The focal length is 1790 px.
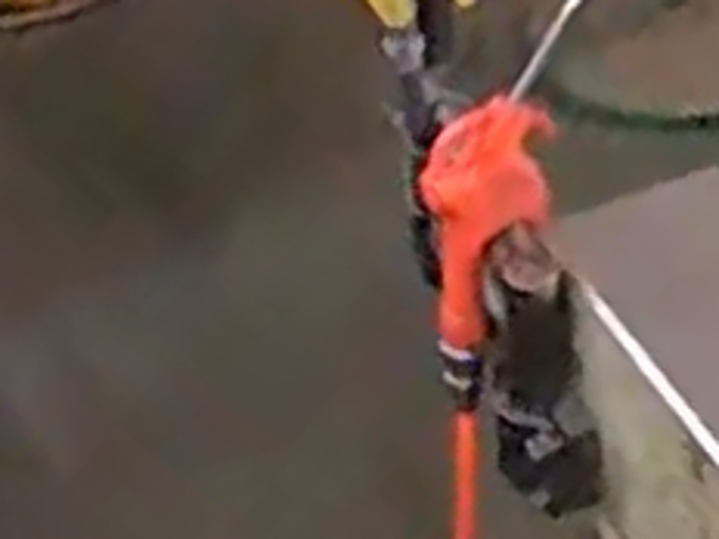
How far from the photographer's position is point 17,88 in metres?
2.32

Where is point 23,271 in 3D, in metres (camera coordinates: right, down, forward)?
(-0.399, 0.002, 2.159)

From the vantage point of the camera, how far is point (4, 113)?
2303 millimetres

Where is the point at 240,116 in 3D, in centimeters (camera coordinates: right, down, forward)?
(-14.6, -18.9, 222.7)

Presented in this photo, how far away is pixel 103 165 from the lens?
7.376 feet

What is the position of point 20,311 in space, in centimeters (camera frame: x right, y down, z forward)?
(-39.6, 4.9, 211.9)

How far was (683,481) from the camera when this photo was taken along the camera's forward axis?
81.0cm

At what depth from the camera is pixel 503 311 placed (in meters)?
0.88

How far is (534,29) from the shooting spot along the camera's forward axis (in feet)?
7.60

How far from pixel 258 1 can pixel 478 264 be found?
147.7 centimetres

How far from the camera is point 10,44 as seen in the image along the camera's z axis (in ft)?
7.65

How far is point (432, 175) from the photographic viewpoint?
2.771 ft

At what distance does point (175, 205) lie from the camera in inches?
85.82
